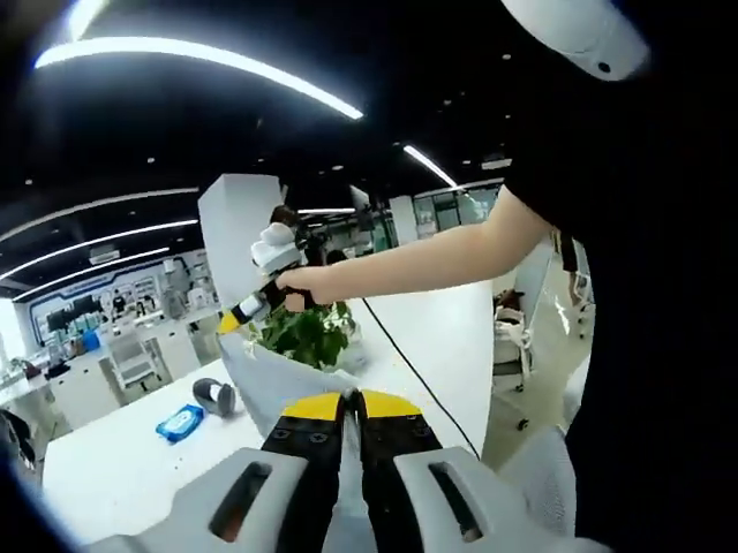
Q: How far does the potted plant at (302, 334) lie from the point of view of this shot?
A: ~67 centimeters.
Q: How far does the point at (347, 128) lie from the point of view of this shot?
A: ~287 centimeters.
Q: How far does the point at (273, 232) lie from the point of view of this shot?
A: ~35 centimeters.
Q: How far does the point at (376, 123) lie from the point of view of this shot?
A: ~286 centimeters.
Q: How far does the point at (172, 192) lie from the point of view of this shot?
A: ~290 centimeters.
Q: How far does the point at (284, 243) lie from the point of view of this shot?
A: ~36 centimeters.
